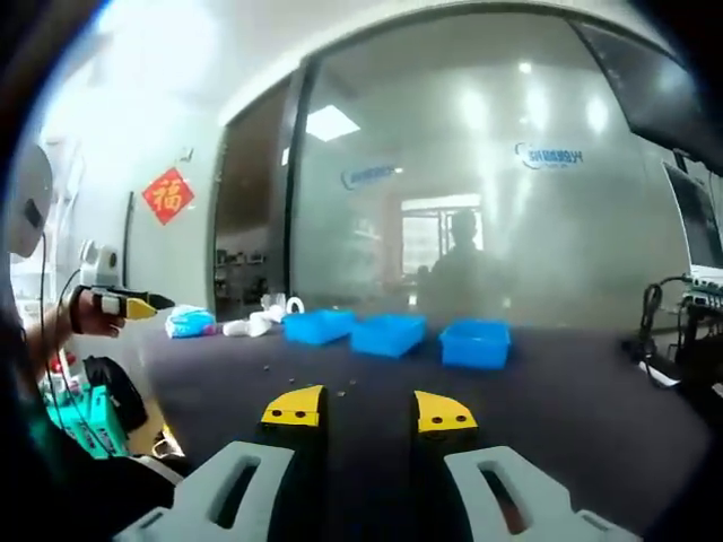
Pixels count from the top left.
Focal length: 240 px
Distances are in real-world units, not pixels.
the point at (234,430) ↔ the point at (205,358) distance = 252 mm
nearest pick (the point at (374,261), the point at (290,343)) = The point at (290,343)
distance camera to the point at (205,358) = 352 mm
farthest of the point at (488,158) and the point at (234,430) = The point at (488,158)
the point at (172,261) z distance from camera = 1241 mm
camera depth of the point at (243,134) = 1362 mm
